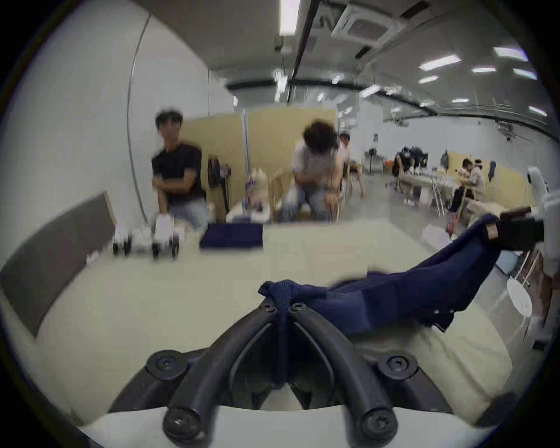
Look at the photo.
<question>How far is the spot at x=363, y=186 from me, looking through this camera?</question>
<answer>2.93 meters</answer>
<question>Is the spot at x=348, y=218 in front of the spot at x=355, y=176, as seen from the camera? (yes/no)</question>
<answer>yes</answer>
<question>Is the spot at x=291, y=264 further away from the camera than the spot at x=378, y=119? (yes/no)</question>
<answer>no</answer>
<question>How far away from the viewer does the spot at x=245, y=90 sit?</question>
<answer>5.02 meters</answer>
